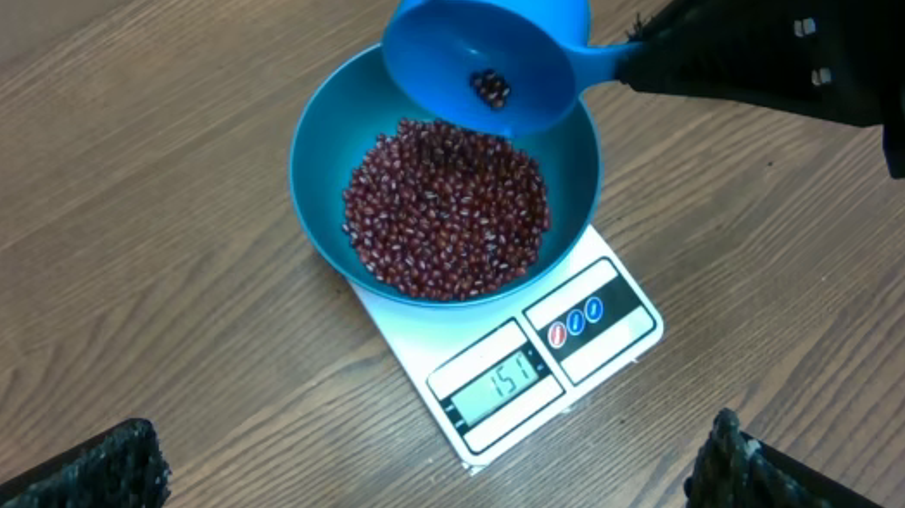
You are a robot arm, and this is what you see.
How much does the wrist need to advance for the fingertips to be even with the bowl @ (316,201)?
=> ~9.1 inches.
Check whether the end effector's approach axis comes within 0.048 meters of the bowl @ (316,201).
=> No.
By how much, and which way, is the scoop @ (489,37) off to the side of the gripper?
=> Right by 0.9 inches.
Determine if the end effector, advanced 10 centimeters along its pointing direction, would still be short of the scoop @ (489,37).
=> Yes.
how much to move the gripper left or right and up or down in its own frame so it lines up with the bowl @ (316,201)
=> Left by 2.7 inches and down by 1.7 inches.
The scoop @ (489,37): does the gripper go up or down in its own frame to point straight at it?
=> Up.
